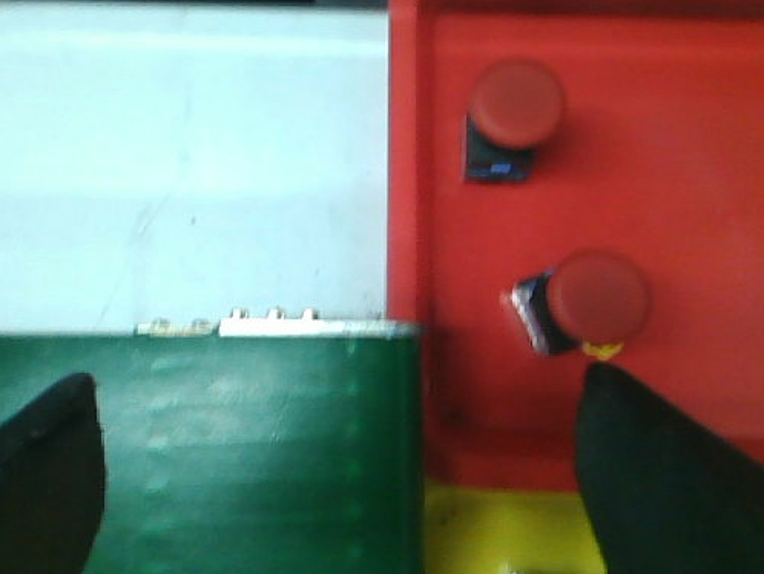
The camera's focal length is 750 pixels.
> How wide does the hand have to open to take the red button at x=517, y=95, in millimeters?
Best guess: 36 millimeters.
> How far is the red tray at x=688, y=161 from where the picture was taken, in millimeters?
Looks like 369 millimeters.
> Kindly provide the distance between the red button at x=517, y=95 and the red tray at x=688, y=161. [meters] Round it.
Best guess: 0.12 meters.
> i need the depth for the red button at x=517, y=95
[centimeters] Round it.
30 centimeters from the camera.
